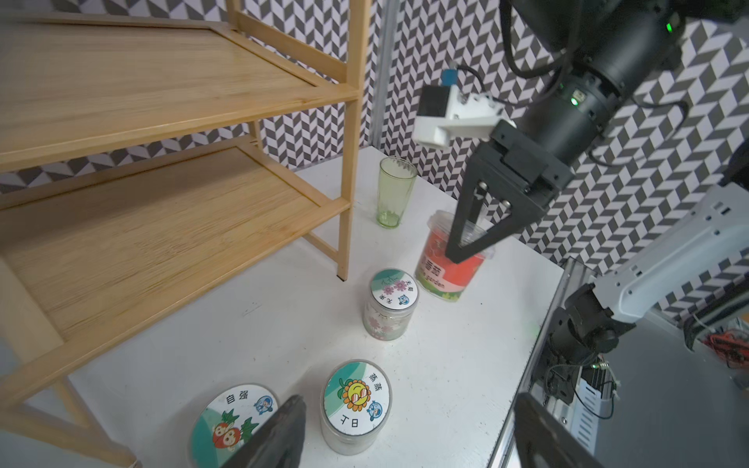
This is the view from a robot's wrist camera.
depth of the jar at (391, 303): 0.392 metres
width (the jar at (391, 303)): 0.074 metres
